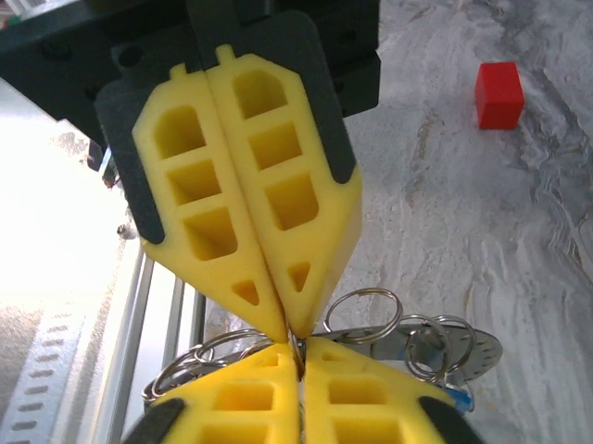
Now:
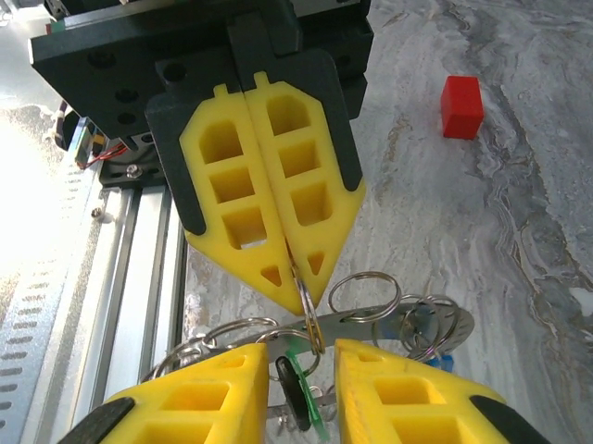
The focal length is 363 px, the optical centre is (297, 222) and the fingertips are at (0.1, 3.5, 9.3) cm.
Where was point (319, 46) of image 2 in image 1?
[295, 8]
